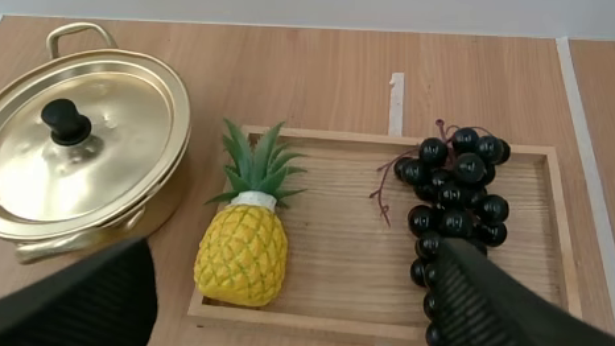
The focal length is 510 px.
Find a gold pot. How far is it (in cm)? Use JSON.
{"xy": [69, 165], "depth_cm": 35.5}
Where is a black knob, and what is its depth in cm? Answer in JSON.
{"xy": [69, 126], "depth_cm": 35.6}
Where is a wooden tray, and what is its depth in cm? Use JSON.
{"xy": [347, 291], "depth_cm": 36.5}
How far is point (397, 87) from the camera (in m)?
0.488
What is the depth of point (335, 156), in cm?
43.3
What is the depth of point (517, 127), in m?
0.456
